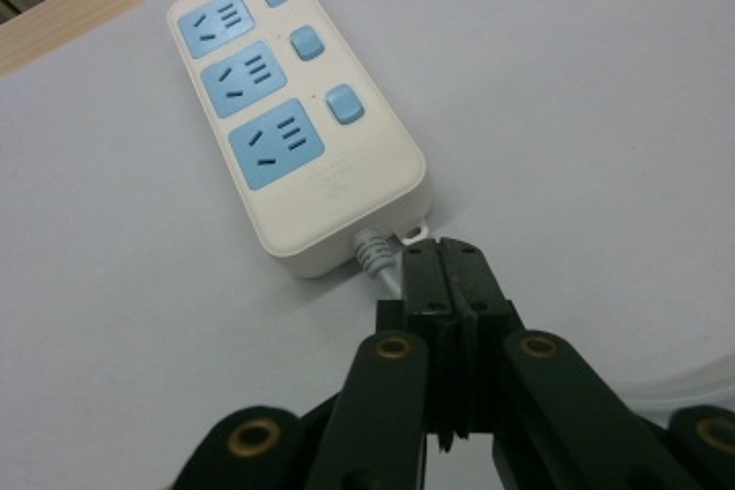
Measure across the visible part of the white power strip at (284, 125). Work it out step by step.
Physical size ≈ 6.9 cm
Edges: (223, 151), (374, 88)
Size in pixels = √((374 - 223)² + (151 - 88)²) = 164 px
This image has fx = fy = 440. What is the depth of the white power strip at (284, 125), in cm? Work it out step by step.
Distance = focal length · physical size / size in pixels = 440 · 6.9 / 164 = 18.5 cm
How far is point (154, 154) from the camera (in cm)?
23.1
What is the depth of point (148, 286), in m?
0.202
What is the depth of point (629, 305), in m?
0.165
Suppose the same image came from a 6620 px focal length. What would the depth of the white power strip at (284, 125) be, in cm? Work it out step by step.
Distance = focal length · physical size / size in pixels = 6620 · 6.9 / 164 = 278.5 cm
